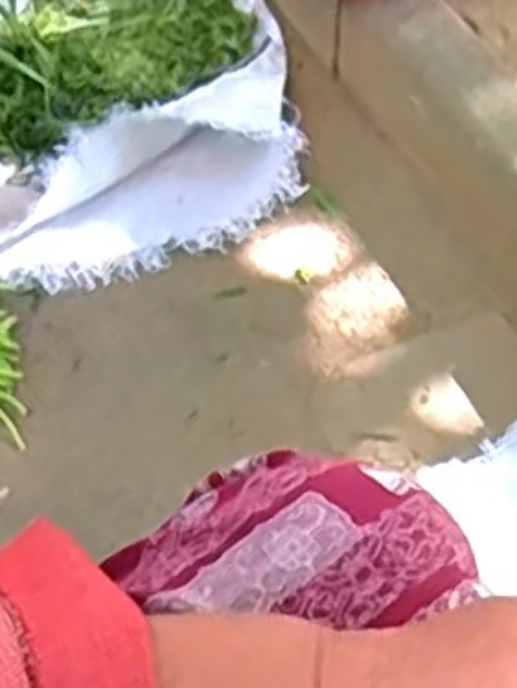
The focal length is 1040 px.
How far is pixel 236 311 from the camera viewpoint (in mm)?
1038

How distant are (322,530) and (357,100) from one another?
88.6 cm

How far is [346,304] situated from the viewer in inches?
41.23

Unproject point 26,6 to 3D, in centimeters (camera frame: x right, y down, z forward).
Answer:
(-27.8, -40.5, 124.1)

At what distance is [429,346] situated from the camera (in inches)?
40.27

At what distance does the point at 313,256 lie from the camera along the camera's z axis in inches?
42.40

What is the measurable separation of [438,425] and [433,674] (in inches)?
26.12

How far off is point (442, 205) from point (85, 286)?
0.388 meters

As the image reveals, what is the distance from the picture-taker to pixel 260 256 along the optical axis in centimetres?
107.0

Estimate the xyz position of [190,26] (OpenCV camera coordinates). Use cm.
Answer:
(-8.3, -38.4, 125.8)

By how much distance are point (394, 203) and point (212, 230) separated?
0.675 feet

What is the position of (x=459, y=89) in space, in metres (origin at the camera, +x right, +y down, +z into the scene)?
(0.202, -0.257, 1.058)

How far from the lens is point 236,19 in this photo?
4.183ft

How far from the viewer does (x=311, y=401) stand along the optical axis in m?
0.974

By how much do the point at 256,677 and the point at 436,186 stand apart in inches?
34.12

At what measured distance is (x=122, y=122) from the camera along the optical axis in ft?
3.342

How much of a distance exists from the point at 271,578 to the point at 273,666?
0.182ft

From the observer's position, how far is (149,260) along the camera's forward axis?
3.488 feet
